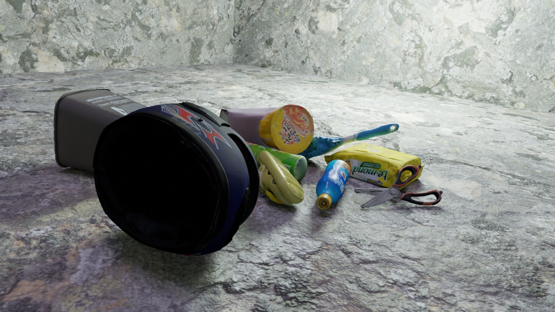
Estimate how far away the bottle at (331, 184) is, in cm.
94.1
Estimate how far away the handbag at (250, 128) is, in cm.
120.2
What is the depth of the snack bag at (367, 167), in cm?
111.6
